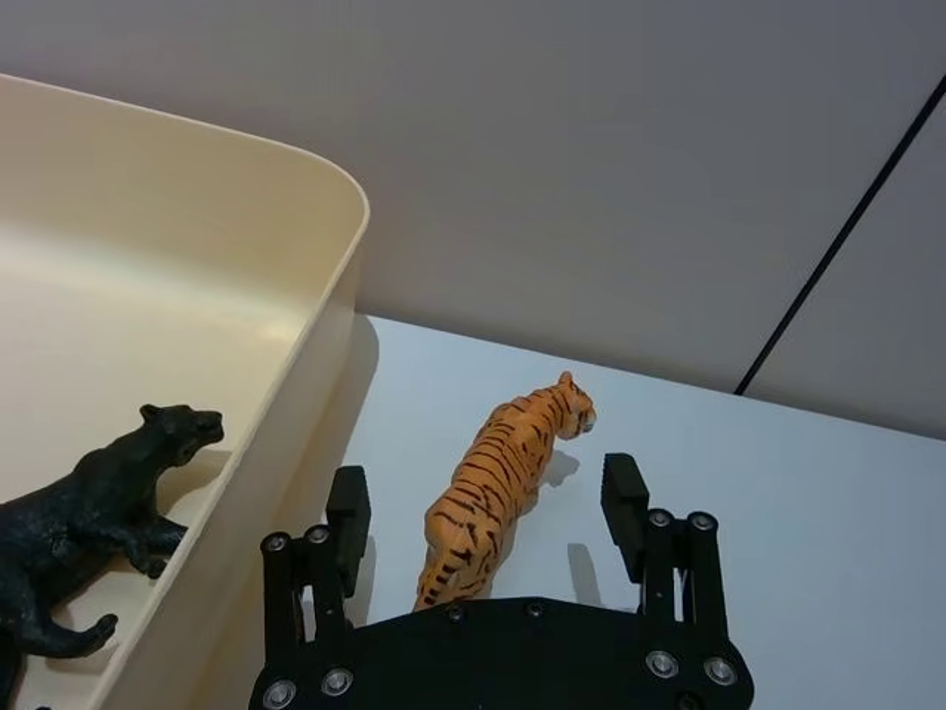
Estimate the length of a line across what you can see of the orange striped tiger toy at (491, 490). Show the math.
Real size ~ 2.4 cm
Edge pixels: (457, 468), (521, 511)
Apparent size = sqrt((521 - 457)**2 + (511 - 468)**2) = 77 px
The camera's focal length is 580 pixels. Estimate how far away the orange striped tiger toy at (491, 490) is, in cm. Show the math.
Distance = focal length * real size / apparent size = 580 * 2.4 / 77 = 18.1 cm
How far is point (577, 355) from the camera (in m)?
0.304
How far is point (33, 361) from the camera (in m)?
0.232
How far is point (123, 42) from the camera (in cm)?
22.6
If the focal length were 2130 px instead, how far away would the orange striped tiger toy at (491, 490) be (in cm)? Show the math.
Distance = focal length * real size / apparent size = 2130 * 2.4 / 77 = 66.4 cm
